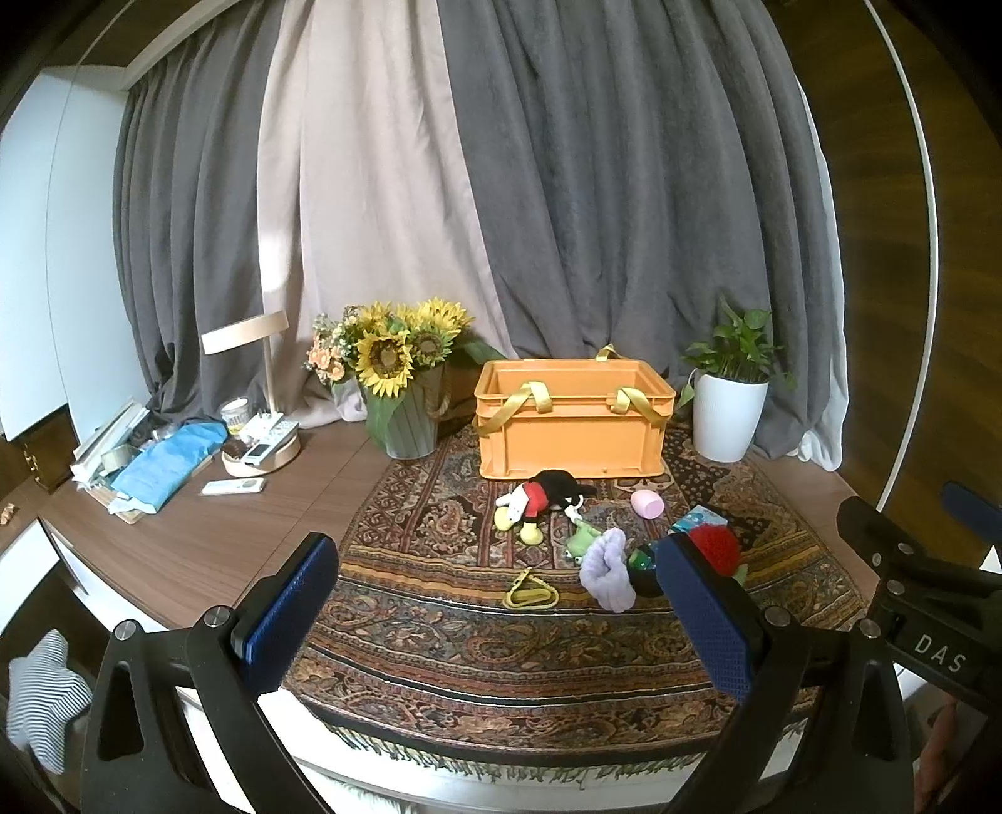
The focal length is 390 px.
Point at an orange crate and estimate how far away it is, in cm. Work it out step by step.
Pixel: (596, 431)
Endpoints: (474, 419), (667, 418)
Apparent span = √((667 − 474)² + (419 − 418)²) = 193 px
Actual span ≈ 28.0 cm
Distance = focal length × actual span / apparent span = 390 × 28.0 / 193 = 56.6 cm
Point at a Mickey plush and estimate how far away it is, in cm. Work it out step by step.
Pixel: (555, 487)
Endpoints: (503, 531), (579, 483)
Apparent span = √((579 − 503)² + (531 − 483)²) = 90 px
Actual span ≈ 11.9 cm
Distance = focal length × actual span / apparent span = 390 × 11.9 / 90 = 51.6 cm
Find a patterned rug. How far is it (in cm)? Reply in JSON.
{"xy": [412, 662], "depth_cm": 30.9}
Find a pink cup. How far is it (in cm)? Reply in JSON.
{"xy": [645, 501], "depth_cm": 47.8}
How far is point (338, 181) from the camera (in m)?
0.590
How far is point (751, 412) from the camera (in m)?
0.546
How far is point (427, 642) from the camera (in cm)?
33.2
